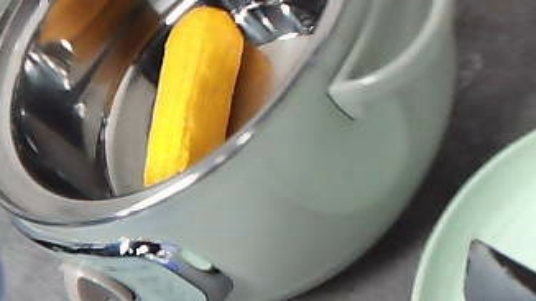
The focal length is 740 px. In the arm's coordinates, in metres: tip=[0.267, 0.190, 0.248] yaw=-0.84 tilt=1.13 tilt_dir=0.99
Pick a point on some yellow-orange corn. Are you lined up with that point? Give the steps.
Yellow-orange corn: at (193, 96)
Where the gripper would land if it went straight down: below the picture
Gap right in the picture ≈ -0.102 m
Gap up in the picture ≈ 0.193 m
Picture right, in the arm's axes = (cos(yaw), sin(yaw)) = (cos(-0.84), sin(-0.84)) = (0.667, -0.745)
Picture up, in the arm's axes = (-sin(yaw), cos(yaw)) = (0.745, 0.667)
Move = gap right × picture right + gap up × picture up = -0.102 × (0.667, -0.745) + 0.193 × (0.745, 0.667) = (0.076, 0.205) m
New position = tip + move = (0.267, 0.190) + (0.076, 0.205) = (0.343, 0.395) m
Length of the move = √(0.076² + 0.205²) = 0.219 m
Lined up (within 0.02 m)? 0.219 ≥ 0.02, so no
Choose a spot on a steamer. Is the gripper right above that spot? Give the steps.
Steamer: at (255, 170)
Where the gripper would land if it went straight down: below the picture
Gap right in the picture ≈ -0.051 m
Gap up in the picture ≈ 0.108 m
Picture right, in the arm's axes = (cos(yaw), sin(yaw)) = (cos(-0.84), sin(-0.84)) = (0.667, -0.745)
Picture up, in the arm's axes = (-sin(yaw), cos(yaw)) = (0.745, 0.667)
Move = gap right × picture right + gap up × picture up = -0.051 × (0.667, -0.745) + 0.108 × (0.745, 0.667) = (0.046, 0.110) m
New position = tip + move = (0.267, 0.190) + (0.046, 0.110) = (0.313, 0.300) m
Length of the move = √(0.046² + 0.110²) = 0.119 m
Lined up (within 0.02 m)? 0.119 ≥ 0.02, so no
